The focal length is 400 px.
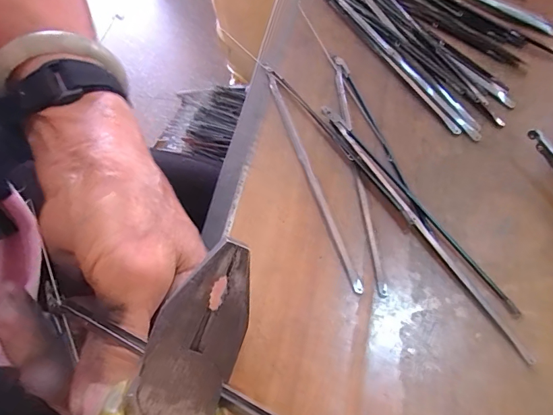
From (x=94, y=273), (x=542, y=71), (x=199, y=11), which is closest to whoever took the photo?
(x=94, y=273)

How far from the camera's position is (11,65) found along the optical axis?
0.220m

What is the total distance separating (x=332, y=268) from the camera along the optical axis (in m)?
0.230

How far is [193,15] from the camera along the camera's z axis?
1.397 metres

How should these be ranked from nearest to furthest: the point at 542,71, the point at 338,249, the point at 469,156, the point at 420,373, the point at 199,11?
1. the point at 420,373
2. the point at 338,249
3. the point at 469,156
4. the point at 542,71
5. the point at 199,11

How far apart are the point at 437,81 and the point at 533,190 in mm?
101

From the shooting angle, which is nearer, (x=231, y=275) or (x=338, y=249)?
(x=231, y=275)

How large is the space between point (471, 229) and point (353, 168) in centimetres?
8.0

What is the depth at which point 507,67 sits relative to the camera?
29.4cm

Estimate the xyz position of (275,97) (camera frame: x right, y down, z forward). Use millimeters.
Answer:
(0, -81, 295)

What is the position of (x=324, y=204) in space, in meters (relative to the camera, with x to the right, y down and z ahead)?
(0.029, -0.002, 0.245)

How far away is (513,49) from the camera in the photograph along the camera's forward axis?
0.300 metres

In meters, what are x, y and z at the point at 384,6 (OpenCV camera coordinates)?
(0.089, -0.165, 0.324)

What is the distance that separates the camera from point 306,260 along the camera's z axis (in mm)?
234

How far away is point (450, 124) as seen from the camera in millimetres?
269

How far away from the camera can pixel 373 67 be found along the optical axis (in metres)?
0.304

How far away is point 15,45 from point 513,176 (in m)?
0.298

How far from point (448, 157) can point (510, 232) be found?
61mm

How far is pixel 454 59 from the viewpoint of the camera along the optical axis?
0.296 m

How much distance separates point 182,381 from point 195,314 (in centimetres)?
1.7

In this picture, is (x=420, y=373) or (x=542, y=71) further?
(x=542, y=71)

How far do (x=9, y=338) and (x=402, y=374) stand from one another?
172 millimetres

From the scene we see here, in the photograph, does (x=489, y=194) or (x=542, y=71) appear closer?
(x=489, y=194)
